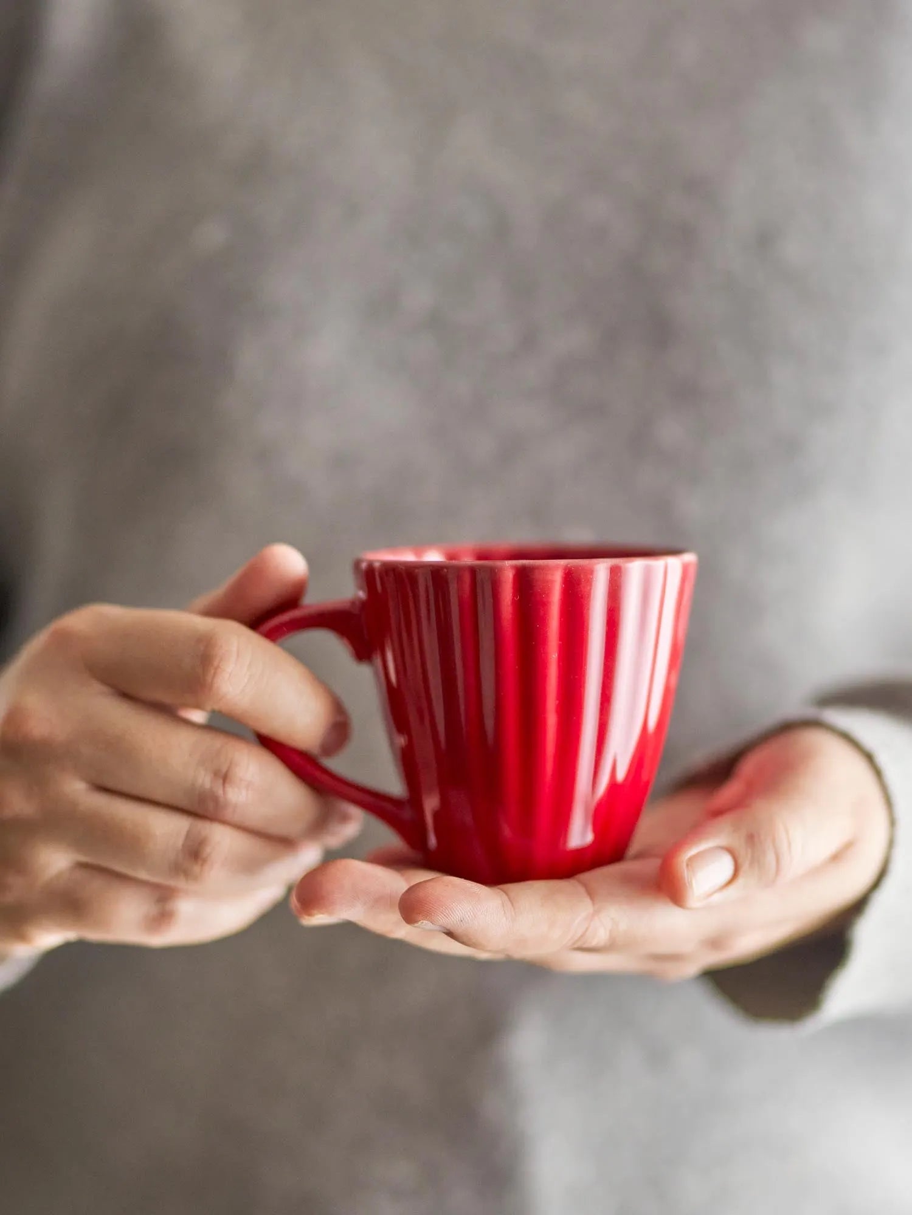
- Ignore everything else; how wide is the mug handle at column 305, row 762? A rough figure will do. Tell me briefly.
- Edge to edge, the mug handle at column 305, row 762 spans 3 cm.
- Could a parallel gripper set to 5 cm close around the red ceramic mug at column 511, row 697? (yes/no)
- no
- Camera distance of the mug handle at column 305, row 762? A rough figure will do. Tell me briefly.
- Measured from the camera, the mug handle at column 305, row 762 is 33 cm away.
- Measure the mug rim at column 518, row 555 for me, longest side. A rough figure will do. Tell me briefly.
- At its longest, the mug rim at column 518, row 555 measures roughly 9 cm.
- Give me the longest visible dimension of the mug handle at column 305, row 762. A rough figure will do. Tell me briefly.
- Along its longest axis, the mug handle at column 305, row 762 measures 7 cm.
